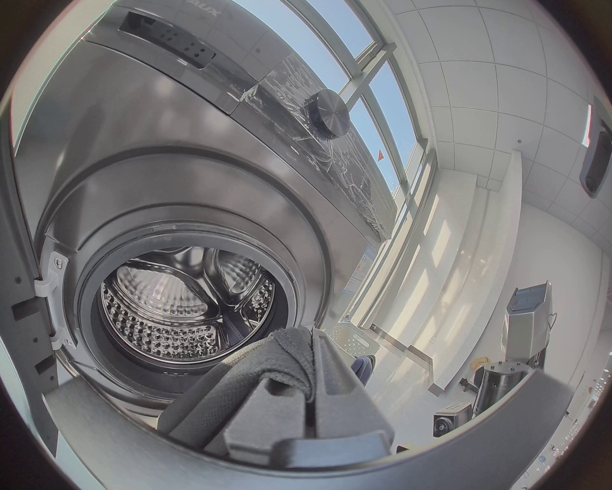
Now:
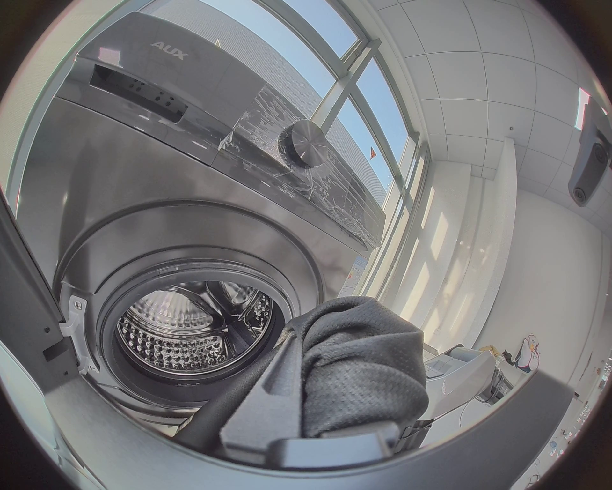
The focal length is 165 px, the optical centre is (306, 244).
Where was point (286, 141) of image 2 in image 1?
[310, 106]
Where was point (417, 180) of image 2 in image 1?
[422, 187]
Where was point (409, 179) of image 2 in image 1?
[415, 185]
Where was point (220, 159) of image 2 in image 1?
[241, 110]
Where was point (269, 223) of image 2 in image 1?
[283, 191]
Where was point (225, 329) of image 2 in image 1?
[219, 319]
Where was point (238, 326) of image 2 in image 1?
[234, 317]
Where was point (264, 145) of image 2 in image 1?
[288, 105]
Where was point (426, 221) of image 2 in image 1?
[429, 228]
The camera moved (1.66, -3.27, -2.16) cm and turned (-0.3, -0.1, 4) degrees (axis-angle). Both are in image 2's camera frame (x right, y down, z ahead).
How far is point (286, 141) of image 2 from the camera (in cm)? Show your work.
Match in image 1: (310, 106)
Lens distortion: too large to triangulate
Depth by eye ~ 16.7 cm
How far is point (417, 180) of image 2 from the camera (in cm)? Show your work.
Match in image 1: (422, 187)
Lens distortion: too large to triangulate
Depth by eye ~ 209.5 cm
